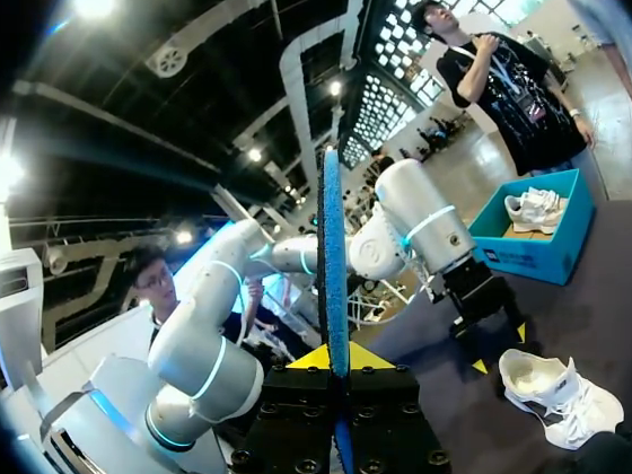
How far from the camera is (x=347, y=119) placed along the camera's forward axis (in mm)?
7042

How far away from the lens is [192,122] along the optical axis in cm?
399.7

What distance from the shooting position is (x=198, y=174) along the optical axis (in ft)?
17.119

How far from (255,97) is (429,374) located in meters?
5.665

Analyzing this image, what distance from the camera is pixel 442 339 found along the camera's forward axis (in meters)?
0.580

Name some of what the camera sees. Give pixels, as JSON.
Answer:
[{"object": "insole", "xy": [333, 231]}]

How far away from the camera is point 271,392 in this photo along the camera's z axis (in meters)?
0.072

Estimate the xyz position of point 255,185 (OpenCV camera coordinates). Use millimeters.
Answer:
(-1915, -1625, 7223)

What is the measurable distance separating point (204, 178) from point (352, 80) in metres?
5.013

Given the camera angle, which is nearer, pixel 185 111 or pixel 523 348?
pixel 523 348

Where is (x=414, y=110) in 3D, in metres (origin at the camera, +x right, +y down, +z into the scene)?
(2.792, -3.852, 5.900)

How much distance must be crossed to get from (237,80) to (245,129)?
1.500 metres

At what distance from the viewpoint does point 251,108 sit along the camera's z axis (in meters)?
4.812

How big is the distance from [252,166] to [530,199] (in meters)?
6.848

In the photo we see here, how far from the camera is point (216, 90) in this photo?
147.29 inches

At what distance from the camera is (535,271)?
1.320 feet

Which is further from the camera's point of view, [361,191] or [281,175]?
[281,175]

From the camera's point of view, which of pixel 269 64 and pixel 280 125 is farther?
pixel 280 125
